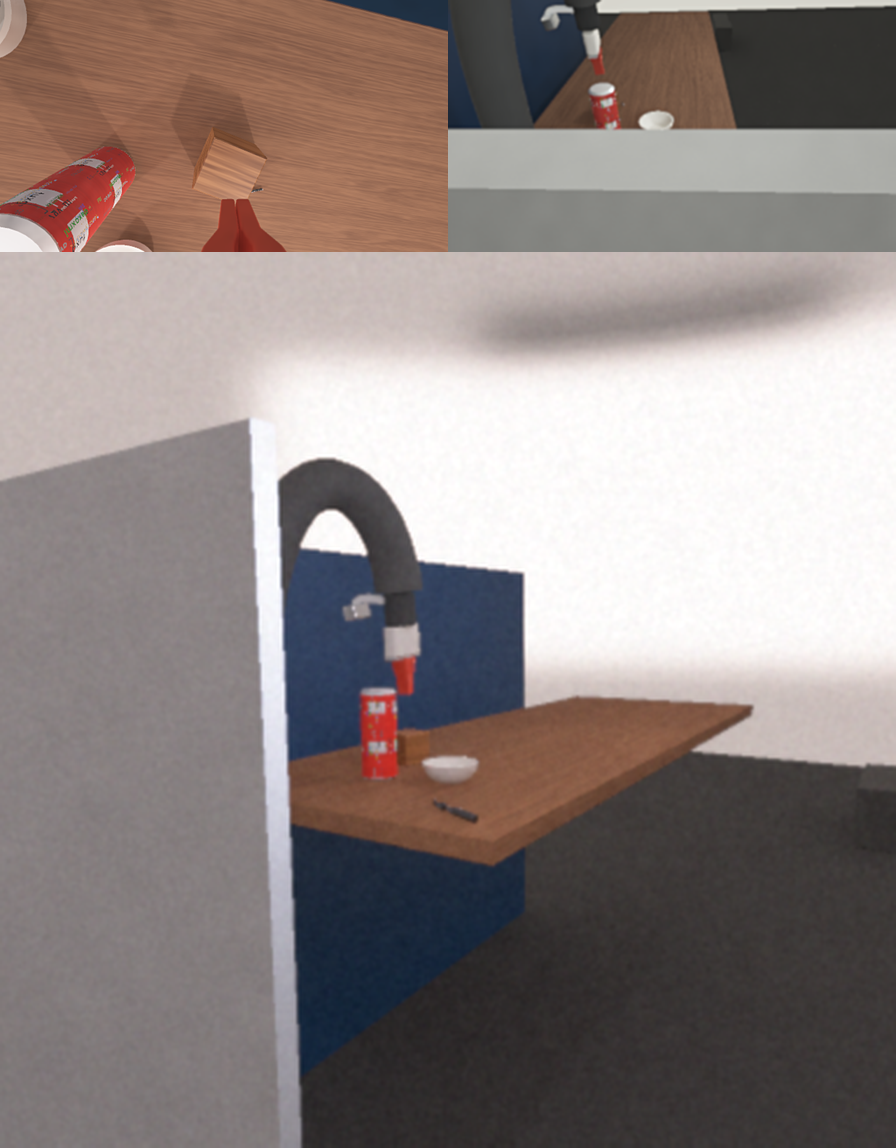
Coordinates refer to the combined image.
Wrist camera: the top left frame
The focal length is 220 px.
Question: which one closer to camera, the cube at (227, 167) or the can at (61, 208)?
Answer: the can

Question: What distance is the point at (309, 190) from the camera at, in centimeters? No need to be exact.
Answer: approx. 26 cm

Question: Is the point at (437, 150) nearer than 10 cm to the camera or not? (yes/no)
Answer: no

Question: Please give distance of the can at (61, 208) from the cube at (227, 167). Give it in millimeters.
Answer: approx. 120 mm

